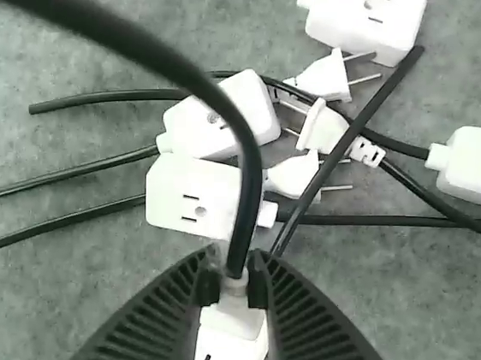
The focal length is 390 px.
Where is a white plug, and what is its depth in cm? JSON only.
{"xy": [192, 194], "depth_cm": 16.6}
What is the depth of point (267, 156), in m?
0.188
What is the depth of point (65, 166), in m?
0.205
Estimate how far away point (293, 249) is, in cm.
18.5
